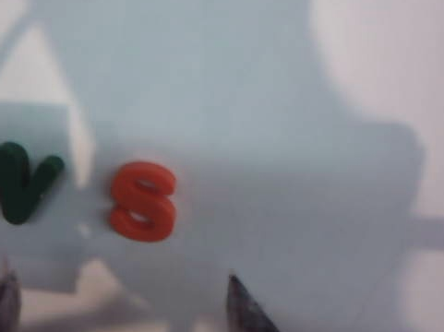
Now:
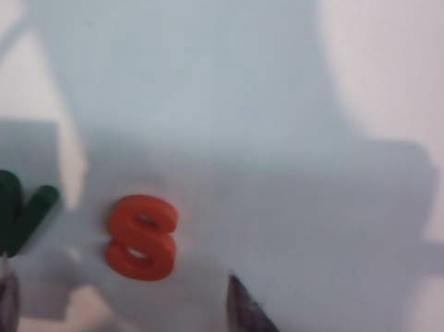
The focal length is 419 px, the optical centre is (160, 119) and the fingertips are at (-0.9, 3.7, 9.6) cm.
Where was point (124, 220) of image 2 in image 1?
[126, 184]
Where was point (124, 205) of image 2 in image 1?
[125, 171]
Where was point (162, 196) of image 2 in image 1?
[161, 163]
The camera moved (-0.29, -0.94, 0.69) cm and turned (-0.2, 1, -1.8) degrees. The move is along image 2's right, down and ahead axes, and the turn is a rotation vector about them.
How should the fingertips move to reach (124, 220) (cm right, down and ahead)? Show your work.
Match in image 1: (126, 184)
Lens distortion: small
Corrected for the turn = (126, 184) rotated by (0.2, -1, 1.8) degrees = (117, 181)
Parallax in y = 181 - 220 = -39 px
Pixels from centre = 181 - 119 = 62 px
Depth = (focal length × move down - pixels from centre × move ahead) / parallax = (419 × (-0.94) - 62 × 0.69) / (-39) = (-393.86 - 42.78) / (-39) = -436.64 / (-39) = 11.2 cm
Right of the camera = (x - centre x) × depth / focal length = (124 - 160) × 11.2 / 419 = -1.0 cm
Down from the camera = (y - centre y) × depth / focal length = (220 - 119) × 11.2 / 419 = 2.7 cm
Offset = (right, down, depth) - fingertips = (-1.0, 2.7, 11.2) - (-0.9, 3.7, 9.6) = (-0.1, -1.0, 1.6) cm
Between the fingers? no
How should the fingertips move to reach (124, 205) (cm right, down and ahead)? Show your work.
Match in image 1: (125, 171)
Lens distortion: small
Corrected for the turn = (125, 171) rotated by (0.2, -1, 1.8) degrees = (116, 168)
Parallax in y = 168 - 205 = -37 px
Pixels from centre = 168 - 119 = 49 px
Depth = (focal length × move down - pixels from centre × move ahead) / parallax = (419 × (-0.94) - 49 × 0.69) / (-37) = (-393.86 - 33.81) / (-37) = -427.67 / (-37) = 11.6 cm
Right of the camera = (x - centre x) × depth / focal length = (124 - 160) × 11.6 / 419 = -1.0 cm
Down from the camera = (y - centre y) × depth / focal length = (205 - 119) × 11.6 / 419 = 2.4 cm
Offset = (right, down, depth) - fingertips = (-1.0, 2.4, 11.6) - (-0.9, 3.7, 9.6) = (-0.1, -1.3, 2.0) cm
Between the fingers? no
